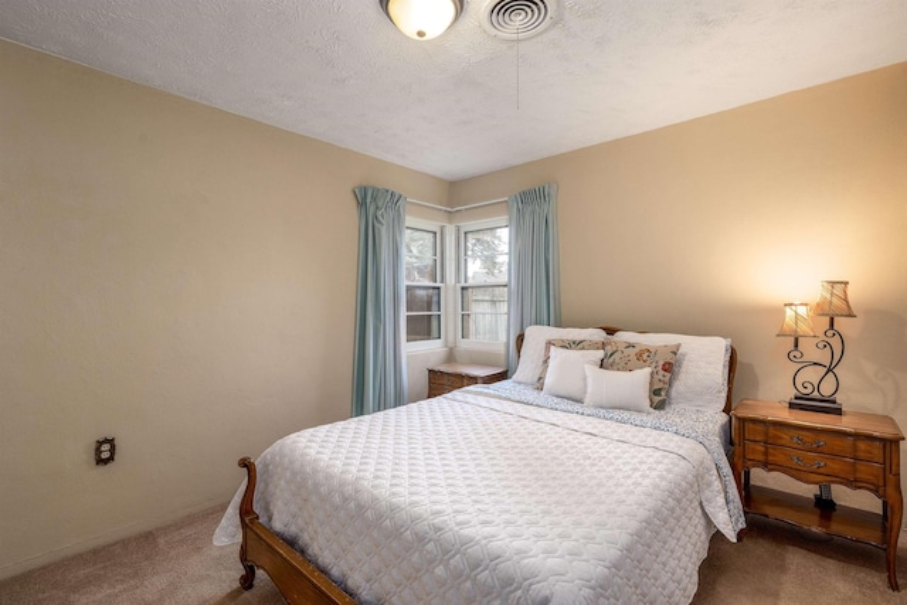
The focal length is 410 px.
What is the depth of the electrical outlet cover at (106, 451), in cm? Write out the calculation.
Edge pixels: (104, 436), (104, 465)
Physical size ≈ 15.5 cm
Size in the image = 465 - 436 = 29 px
Distance from the camera = focal length * physical size / size in the image = 410 * 15.5 / 29 = 219.1 cm
